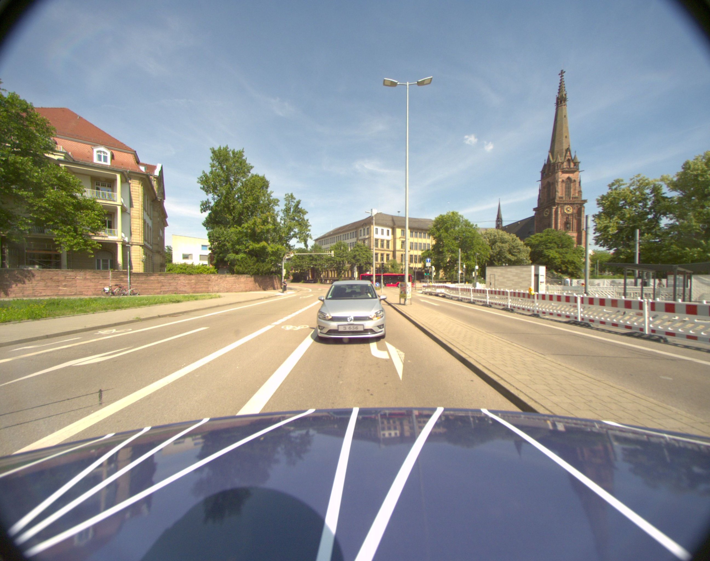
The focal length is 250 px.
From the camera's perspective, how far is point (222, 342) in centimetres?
709

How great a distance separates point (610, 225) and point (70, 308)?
66504 mm

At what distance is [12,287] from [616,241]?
75955mm

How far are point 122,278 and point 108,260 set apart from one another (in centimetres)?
1368

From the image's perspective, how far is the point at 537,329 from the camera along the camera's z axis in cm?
860

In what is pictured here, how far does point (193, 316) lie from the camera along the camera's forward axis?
12602 millimetres

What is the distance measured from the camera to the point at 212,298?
20.6 metres

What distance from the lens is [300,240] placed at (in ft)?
129

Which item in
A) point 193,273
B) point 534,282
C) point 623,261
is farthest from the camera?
point 623,261

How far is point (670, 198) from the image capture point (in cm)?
4191

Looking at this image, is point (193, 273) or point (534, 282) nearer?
point (534, 282)

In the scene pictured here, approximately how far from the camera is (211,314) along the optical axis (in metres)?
13.4

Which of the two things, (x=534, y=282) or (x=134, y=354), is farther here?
(x=534, y=282)

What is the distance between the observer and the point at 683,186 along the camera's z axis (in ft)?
122

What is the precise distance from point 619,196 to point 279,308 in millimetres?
60673

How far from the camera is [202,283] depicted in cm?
2788

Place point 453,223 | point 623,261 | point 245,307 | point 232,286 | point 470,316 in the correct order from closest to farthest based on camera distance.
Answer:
point 470,316
point 245,307
point 232,286
point 623,261
point 453,223

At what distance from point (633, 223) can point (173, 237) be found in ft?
358

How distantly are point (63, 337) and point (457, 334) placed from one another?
11865 mm

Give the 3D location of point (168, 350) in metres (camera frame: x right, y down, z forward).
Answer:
(-4.73, 1.70, 6.29)

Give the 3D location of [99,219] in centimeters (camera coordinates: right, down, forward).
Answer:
(-2268, -567, 2199)

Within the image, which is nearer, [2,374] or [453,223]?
[2,374]

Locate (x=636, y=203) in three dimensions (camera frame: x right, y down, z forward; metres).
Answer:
(49.97, -14.18, 44.47)
